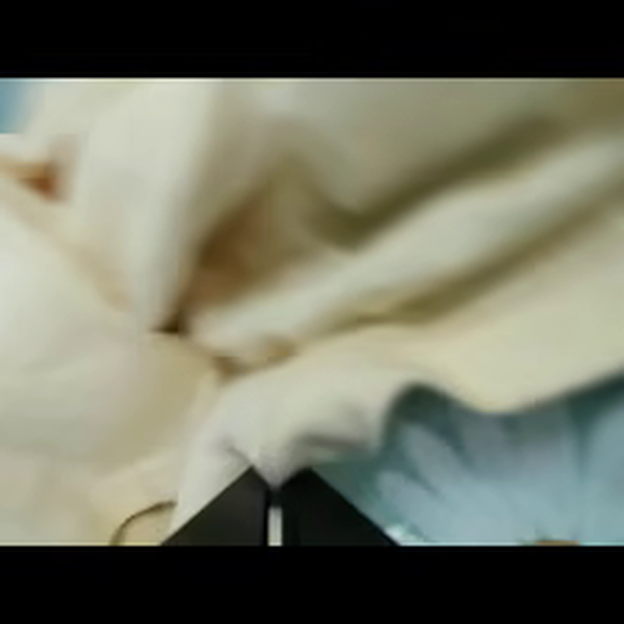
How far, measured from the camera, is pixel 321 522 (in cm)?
14.4
